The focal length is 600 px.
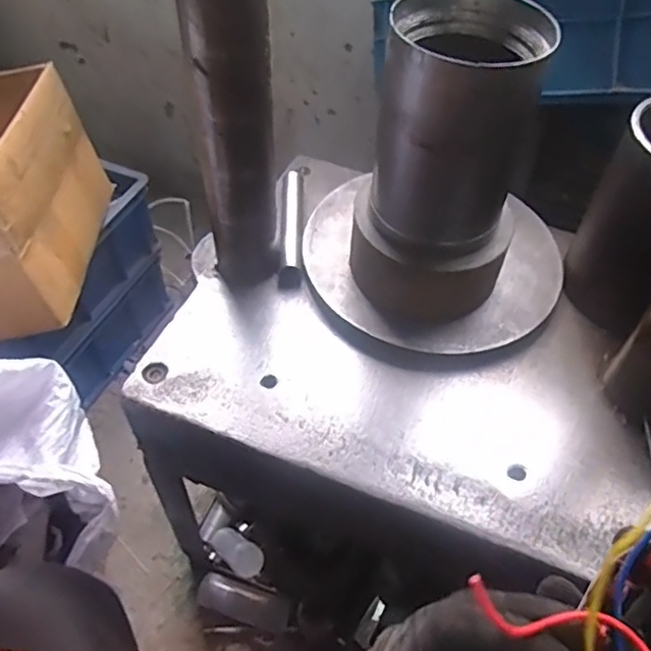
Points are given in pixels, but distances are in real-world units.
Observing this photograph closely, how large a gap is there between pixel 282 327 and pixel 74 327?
0.48 meters

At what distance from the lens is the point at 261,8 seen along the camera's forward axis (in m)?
0.42

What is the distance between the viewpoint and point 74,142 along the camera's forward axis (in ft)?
2.69

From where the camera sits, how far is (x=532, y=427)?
1.706ft

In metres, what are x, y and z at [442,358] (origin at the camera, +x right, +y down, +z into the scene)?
(0.109, 0.030, 0.557)

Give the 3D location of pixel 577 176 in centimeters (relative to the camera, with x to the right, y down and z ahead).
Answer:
(32.1, -19.0, 75.6)

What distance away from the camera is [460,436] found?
20.17 inches

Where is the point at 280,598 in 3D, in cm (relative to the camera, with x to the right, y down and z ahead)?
(-5.9, 36.1, 80.6)

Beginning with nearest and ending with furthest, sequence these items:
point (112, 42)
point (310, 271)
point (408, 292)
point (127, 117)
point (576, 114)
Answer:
point (408, 292) < point (310, 271) < point (576, 114) < point (112, 42) < point (127, 117)

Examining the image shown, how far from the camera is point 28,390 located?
21.62 inches

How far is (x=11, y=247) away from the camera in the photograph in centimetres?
64.8

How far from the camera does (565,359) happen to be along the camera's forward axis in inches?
22.14

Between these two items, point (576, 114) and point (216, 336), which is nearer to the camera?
point (216, 336)

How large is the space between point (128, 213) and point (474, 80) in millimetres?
663

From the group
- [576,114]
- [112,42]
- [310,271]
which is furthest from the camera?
[112,42]

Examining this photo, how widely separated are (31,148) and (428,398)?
53.1 cm

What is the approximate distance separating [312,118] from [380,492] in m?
0.86

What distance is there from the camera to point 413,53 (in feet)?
1.32

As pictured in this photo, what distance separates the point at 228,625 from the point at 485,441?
491mm

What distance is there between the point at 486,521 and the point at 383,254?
0.24 m

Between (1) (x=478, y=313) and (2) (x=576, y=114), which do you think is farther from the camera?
(2) (x=576, y=114)

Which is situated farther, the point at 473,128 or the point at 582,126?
the point at 582,126

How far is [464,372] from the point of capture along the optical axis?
549 millimetres
